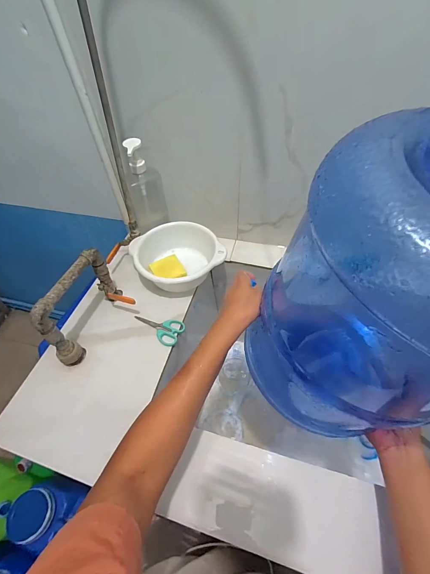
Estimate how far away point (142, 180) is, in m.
0.625
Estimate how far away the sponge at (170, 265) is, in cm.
69.0
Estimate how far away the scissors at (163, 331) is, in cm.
61.7
